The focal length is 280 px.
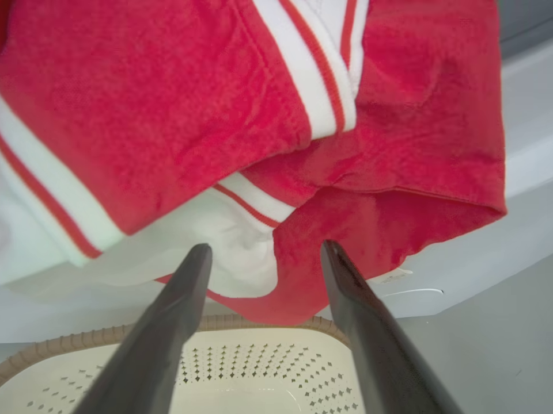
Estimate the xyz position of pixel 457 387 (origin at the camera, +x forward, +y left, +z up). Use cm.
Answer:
(33.0, -21.3, -21.4)

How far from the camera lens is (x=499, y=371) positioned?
35.1 centimetres

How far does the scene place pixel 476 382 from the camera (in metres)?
0.34

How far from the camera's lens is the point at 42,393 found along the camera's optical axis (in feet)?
0.65

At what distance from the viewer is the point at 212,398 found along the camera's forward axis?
27.1 cm

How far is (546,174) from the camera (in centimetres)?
14.2

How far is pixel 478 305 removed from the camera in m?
0.40

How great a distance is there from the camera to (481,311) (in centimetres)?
39.3

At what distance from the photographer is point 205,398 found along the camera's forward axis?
0.884 ft

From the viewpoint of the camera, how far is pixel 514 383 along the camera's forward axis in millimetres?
344
